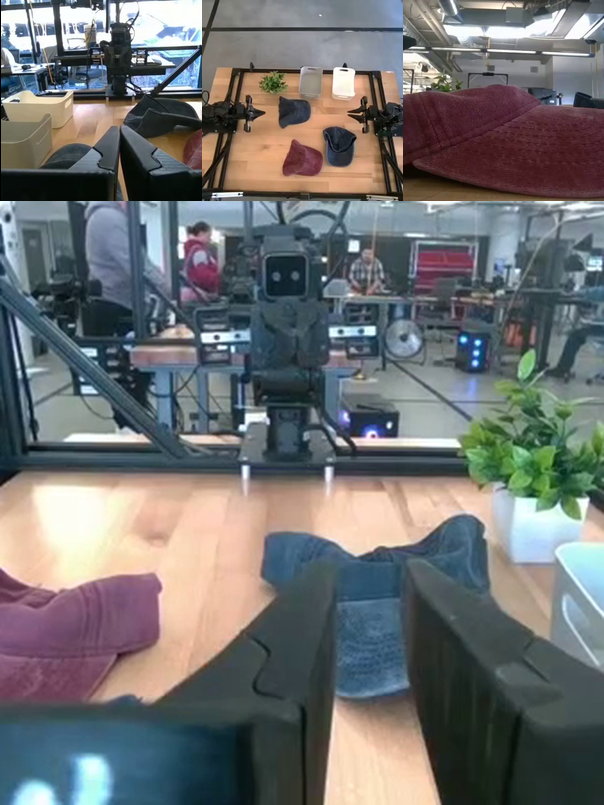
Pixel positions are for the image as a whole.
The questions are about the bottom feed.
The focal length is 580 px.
* **the spot at pixel (572, 214) to the blue cap located at (379, 584) dist:** 439.7 centimeters.
* **the spot at pixel (435, 287) to the spot at pixel (272, 235) dist:** 391.0 centimeters.
* **the spot at pixel (244, 572) to the spot at pixel (364, 553) dist:** 11.4 centimeters.
